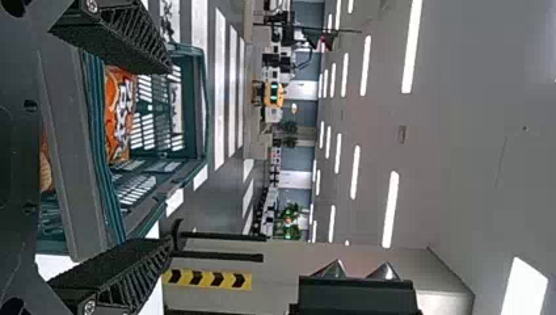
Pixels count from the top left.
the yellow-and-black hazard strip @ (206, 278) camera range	8 ft.
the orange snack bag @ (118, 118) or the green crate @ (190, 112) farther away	The green crate.
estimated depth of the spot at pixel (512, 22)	7 ft.
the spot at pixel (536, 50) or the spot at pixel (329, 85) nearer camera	The spot at pixel (536, 50).
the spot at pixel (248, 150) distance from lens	22 ft.
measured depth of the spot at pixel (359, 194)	20 ft.
